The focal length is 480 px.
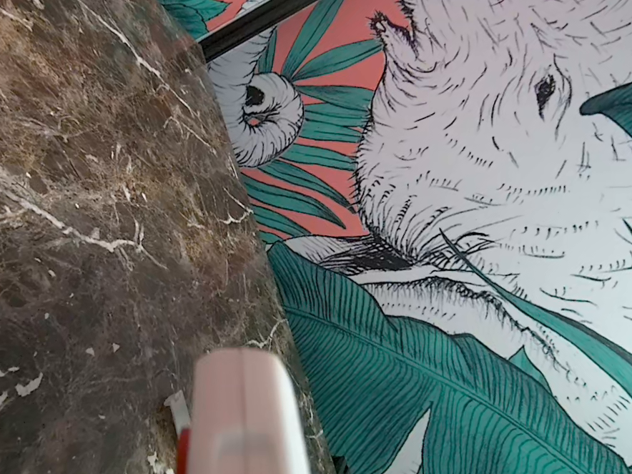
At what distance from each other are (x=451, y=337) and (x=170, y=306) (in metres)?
0.519

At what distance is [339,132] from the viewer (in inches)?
33.91

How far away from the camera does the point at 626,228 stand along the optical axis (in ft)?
2.525

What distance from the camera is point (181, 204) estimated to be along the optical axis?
52.6cm

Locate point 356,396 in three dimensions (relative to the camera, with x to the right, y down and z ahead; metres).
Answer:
(0.060, 0.251, 0.826)

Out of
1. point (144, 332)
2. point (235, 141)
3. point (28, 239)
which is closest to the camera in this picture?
point (28, 239)

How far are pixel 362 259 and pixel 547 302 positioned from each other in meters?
0.274

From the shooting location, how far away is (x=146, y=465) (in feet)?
1.028

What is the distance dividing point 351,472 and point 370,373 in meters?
0.161

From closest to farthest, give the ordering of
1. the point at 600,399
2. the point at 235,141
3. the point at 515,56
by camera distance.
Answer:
the point at 600,399 < the point at 515,56 < the point at 235,141

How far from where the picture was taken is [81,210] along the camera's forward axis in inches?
13.33

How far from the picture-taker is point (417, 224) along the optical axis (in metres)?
0.826

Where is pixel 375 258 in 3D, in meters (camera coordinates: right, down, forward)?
(0.090, 0.034, 0.835)

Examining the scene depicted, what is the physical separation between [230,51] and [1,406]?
0.803 meters

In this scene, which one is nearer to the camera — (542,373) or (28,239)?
(28,239)

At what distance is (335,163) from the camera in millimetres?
859

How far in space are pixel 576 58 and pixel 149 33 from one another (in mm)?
624

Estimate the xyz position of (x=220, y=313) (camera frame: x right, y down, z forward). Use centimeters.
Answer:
(-11.1, 8.1, 53.0)

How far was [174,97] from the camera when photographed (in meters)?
0.619

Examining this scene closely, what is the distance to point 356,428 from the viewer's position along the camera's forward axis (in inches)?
32.42

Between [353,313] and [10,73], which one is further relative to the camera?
[353,313]

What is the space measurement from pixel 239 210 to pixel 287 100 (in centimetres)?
25.3
